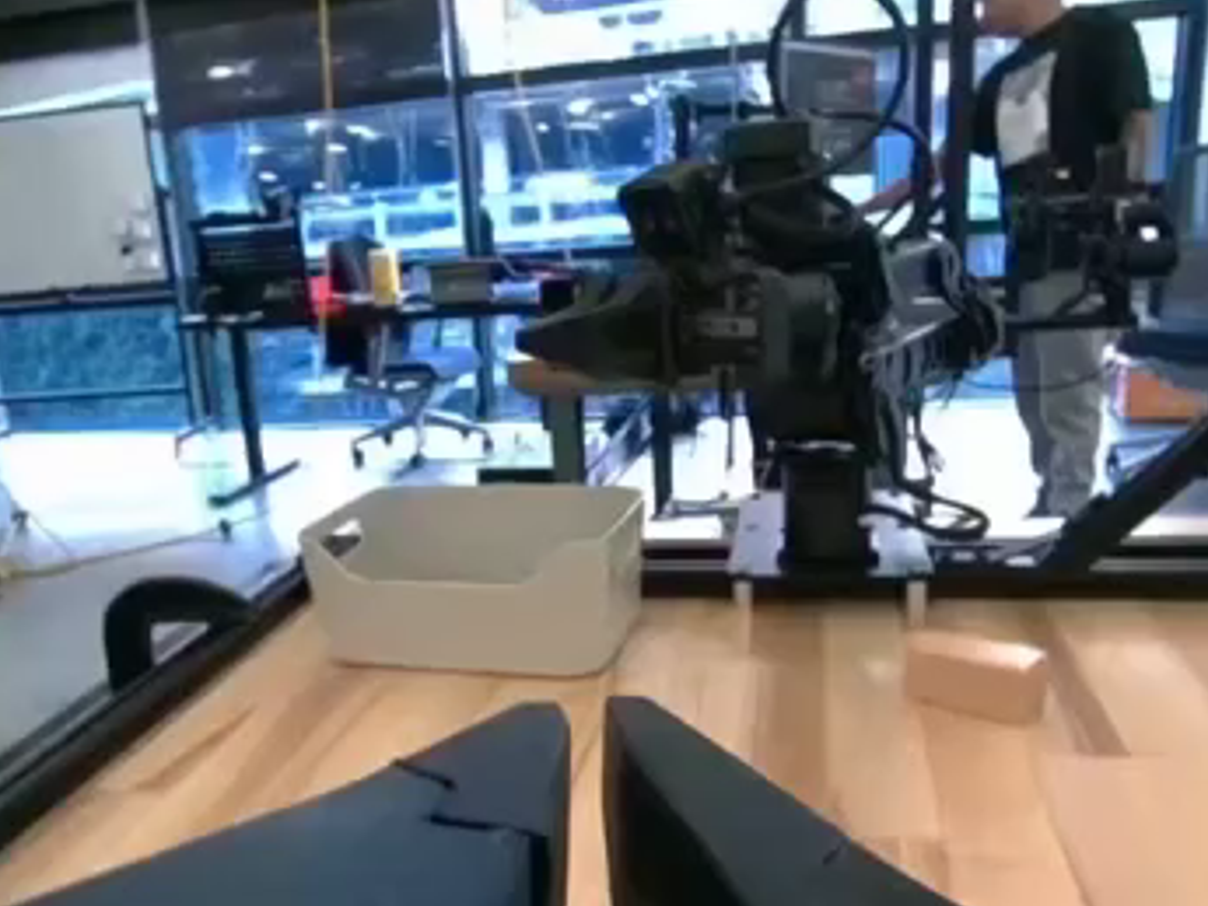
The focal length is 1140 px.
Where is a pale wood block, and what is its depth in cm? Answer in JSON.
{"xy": [968, 676], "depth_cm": 56.5}
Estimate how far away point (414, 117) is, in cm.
424.7
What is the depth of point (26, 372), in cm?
480.1
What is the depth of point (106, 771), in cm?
58.2
